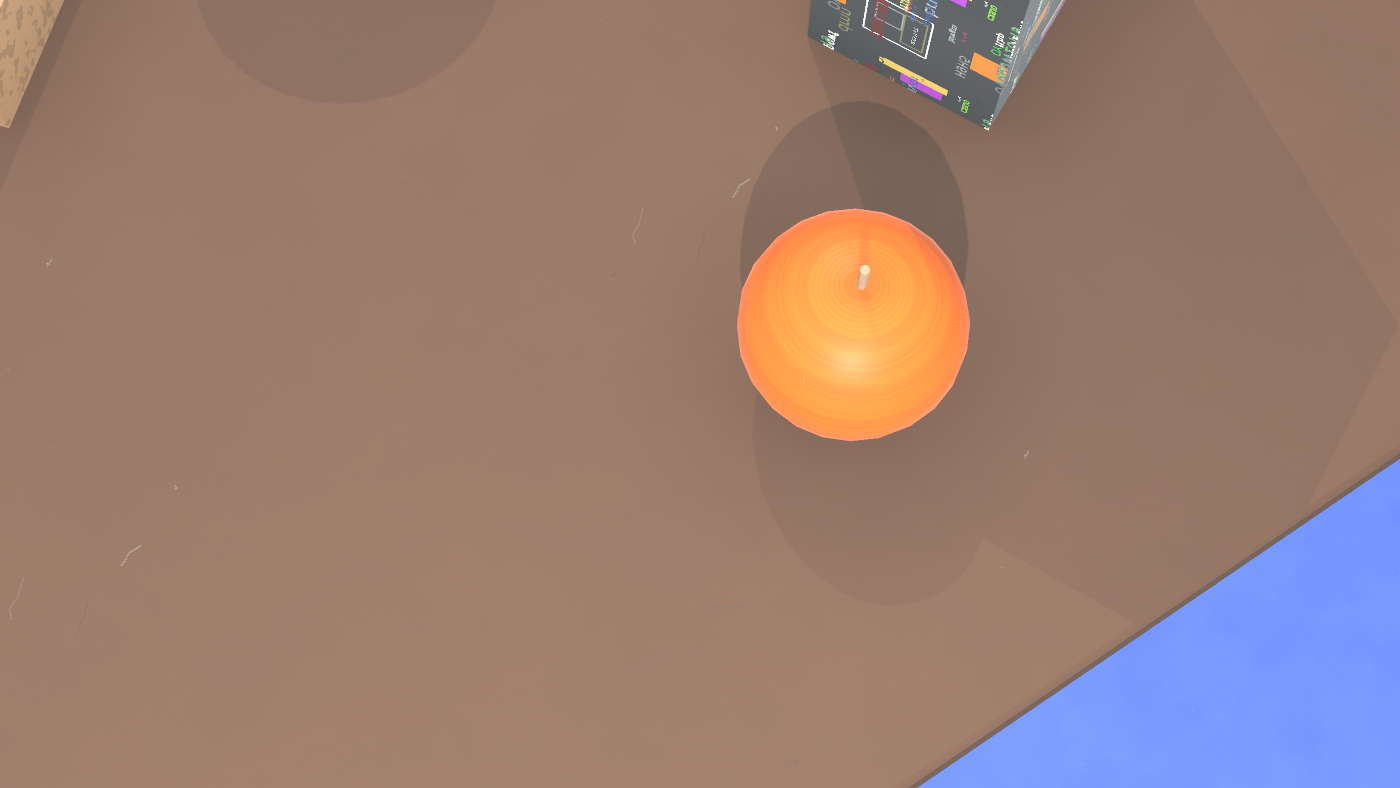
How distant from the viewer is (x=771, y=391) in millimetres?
516

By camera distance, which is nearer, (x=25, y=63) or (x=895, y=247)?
(x=895, y=247)

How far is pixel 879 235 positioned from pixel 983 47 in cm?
6.8

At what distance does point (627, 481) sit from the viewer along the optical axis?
54.3cm

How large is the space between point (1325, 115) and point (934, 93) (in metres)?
0.11

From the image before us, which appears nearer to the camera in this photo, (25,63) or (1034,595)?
(1034,595)

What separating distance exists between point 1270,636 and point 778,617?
97.9cm

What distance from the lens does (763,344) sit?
51.0 cm

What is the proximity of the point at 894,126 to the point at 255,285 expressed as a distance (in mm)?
188

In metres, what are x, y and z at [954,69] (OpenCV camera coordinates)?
(0.071, -0.090, 0.557)

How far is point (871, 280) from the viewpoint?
501 mm

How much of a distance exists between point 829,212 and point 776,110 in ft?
0.22

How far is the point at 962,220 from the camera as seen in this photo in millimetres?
568

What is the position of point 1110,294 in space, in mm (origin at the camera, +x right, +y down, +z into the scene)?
(115, -28, 561)

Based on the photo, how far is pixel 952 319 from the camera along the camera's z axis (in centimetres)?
50.9

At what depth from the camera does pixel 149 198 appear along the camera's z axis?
0.57 m

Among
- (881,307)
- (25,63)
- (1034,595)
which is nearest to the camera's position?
(881,307)

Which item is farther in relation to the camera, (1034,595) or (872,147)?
(872,147)

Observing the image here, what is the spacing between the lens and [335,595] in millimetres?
532

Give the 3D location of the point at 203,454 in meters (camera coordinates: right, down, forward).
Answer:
(-0.135, 0.016, 0.544)

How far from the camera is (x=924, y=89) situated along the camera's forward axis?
0.58m

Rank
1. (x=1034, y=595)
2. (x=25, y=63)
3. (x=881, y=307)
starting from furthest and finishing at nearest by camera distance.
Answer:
(x=25, y=63)
(x=1034, y=595)
(x=881, y=307)

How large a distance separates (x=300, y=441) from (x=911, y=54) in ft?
0.66
